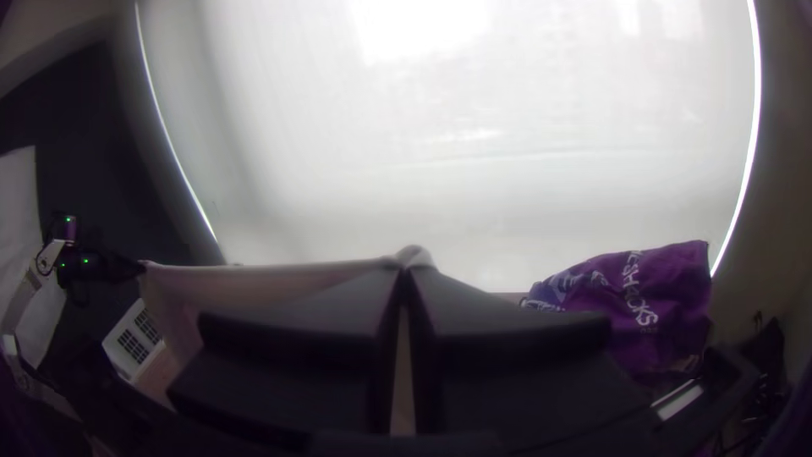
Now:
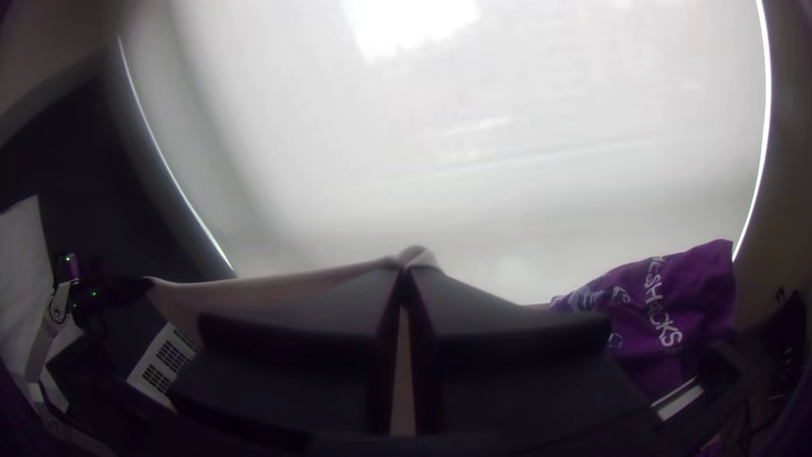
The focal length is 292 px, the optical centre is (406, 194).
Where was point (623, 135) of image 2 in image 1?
[610, 141]
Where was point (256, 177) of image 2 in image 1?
[258, 152]
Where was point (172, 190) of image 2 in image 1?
[169, 161]
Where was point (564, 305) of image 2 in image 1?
[545, 286]
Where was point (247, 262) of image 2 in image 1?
[236, 239]
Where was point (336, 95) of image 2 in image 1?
[347, 78]
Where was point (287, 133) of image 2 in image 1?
[294, 110]
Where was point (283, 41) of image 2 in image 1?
[303, 23]
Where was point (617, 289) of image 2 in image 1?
[595, 273]
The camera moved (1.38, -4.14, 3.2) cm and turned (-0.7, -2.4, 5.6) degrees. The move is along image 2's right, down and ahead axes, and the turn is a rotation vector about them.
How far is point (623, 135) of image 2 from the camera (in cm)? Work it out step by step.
Match in image 1: (610, 141)
Lens distortion: too large to triangulate
Estimated depth ≈ 39.6 cm
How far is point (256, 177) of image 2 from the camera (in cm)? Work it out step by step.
Match in image 1: (258, 152)
Lens distortion: too large to triangulate
Estimated depth ≈ 72.6 cm
